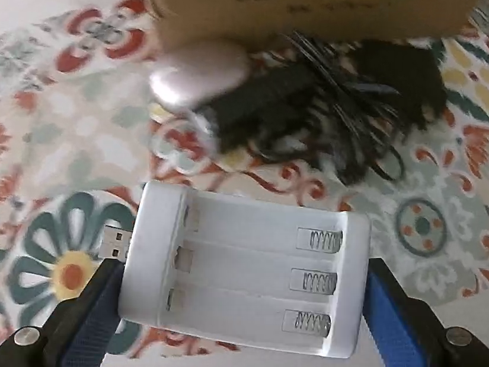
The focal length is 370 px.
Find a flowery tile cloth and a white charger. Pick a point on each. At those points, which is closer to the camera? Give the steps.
Flowery tile cloth: at (26, 141), depth ≈ 21.9 cm
White charger: at (237, 269), depth ≈ 10.8 cm
Depths: 10.8 < 21.9
Closer: white charger
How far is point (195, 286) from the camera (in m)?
0.106
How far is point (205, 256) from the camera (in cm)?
10.9
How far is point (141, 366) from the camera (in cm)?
14.8
